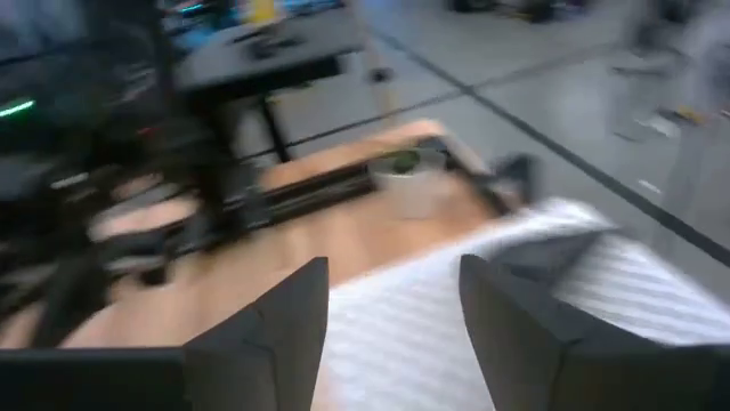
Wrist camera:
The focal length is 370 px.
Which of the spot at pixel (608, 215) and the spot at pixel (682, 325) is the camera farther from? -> the spot at pixel (608, 215)
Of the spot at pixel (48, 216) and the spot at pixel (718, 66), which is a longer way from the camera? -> the spot at pixel (718, 66)
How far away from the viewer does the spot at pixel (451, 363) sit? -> 20.5 cm
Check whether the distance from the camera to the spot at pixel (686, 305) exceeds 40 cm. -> no
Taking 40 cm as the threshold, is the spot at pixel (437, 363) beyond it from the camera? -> no
